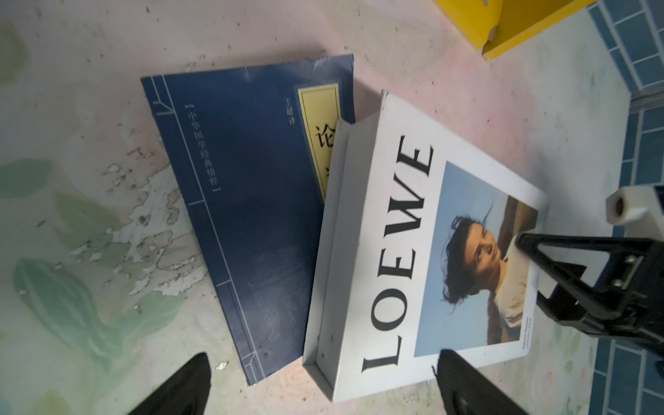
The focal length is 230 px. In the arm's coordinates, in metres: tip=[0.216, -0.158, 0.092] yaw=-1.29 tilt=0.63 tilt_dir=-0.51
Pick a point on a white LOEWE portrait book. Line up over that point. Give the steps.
White LOEWE portrait book: at (425, 281)
Spot straight below the gripper: (271, 304)
Error right in the picture ≈ 0.098 m
Error up in the picture ≈ 0.012 m
Picture right, in the arm's axes = (cos(yaw), sin(yaw)) = (cos(-1.29), sin(-1.29)) = (0.277, -0.961)
Picture up, in the arm's axes = (-sin(yaw), cos(yaw)) = (0.961, 0.277)
Move = error right * picture right + error up * picture up = 0.098 * (0.277, -0.961) + 0.012 * (0.961, 0.277) = (0.039, -0.091) m
Goal = tip + move = (0.216, -0.158) + (0.039, -0.091) = (0.255, -0.249) m
Distance to move = sqrt(0.039^2 + (-0.091)^2) = 0.099 m
Already lined up (within 0.02 m)? 0.099 >= 0.02, so no
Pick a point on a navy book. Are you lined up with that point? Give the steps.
Navy book: at (247, 123)
Spot straight below the gripper: (271, 304)
Error right in the picture ≈ -0.014 m
Error up in the picture ≈ 0.111 m
Picture right, in the arm's axes = (cos(yaw), sin(yaw)) = (cos(-1.29), sin(-1.29)) = (0.277, -0.961)
Picture up, in the arm's axes = (-sin(yaw), cos(yaw)) = (0.961, 0.277)
Move = error right * picture right + error up * picture up = -0.014 * (0.277, -0.961) + 0.111 * (0.961, 0.277) = (0.103, 0.044) m
Goal = tip + move = (0.216, -0.158) + (0.103, 0.044) = (0.319, -0.114) m
Distance to move = sqrt(0.103^2 + 0.044^2) = 0.112 m
Lined up (within 0.02 m)? 0.112 >= 0.02, so no
